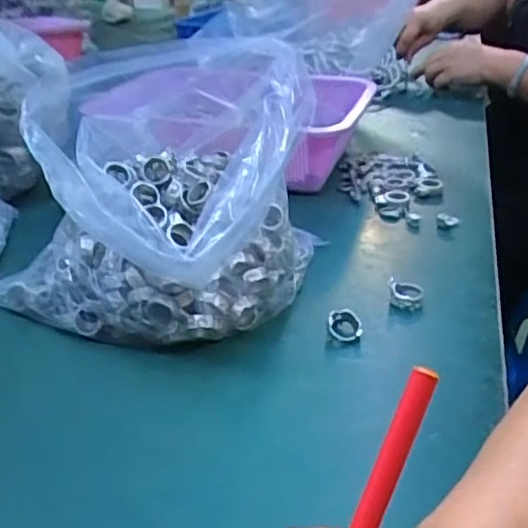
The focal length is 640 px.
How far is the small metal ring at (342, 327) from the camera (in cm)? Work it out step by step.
Opposite edges: (327, 325), (362, 325)
Real size ≈ 2.5 cm
Size in the image = 362 - 327 = 35 px
Distance = focal length * real size / size in the image = 640 * 2.5 / 35 = 45.7 cm
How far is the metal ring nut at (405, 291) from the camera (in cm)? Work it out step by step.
Opposite edges: (389, 293), (423, 293)
Real size ≈ 2.6 cm
Size in the image = 423 - 389 = 34 px
Distance = focal length * real size / size in the image = 640 * 2.6 / 34 = 48.9 cm
